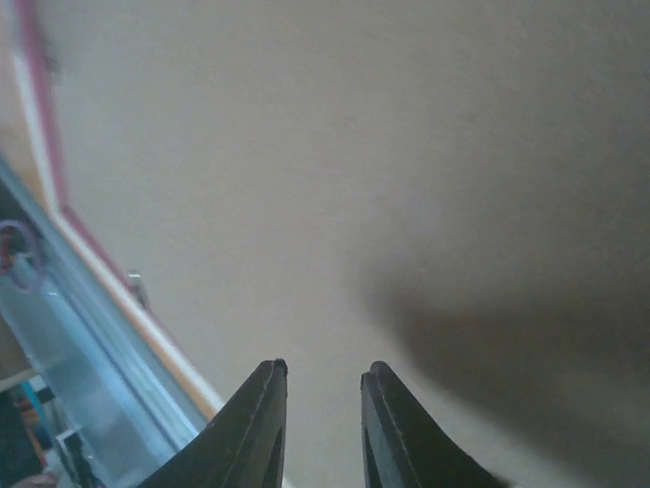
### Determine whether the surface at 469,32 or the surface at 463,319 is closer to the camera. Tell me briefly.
The surface at 469,32, I think.

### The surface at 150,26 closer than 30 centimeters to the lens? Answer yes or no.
Yes.

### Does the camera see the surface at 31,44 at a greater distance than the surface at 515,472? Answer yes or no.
Yes.

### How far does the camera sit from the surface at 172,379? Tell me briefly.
29.2 centimeters from the camera.

